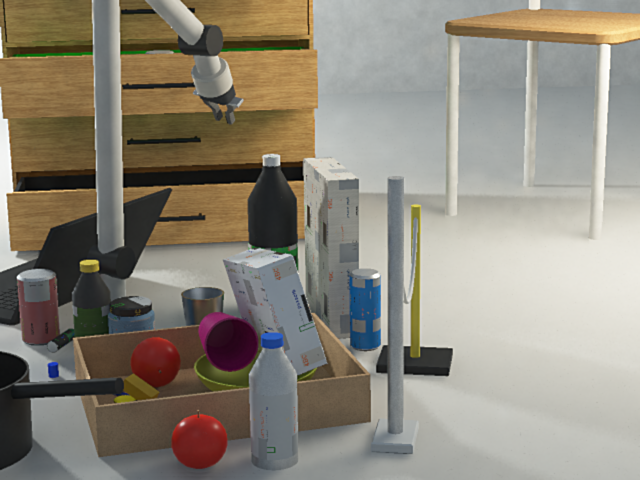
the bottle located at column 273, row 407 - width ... 0.06 m
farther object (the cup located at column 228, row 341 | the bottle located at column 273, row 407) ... the cup
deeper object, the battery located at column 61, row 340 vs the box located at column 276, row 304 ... the battery
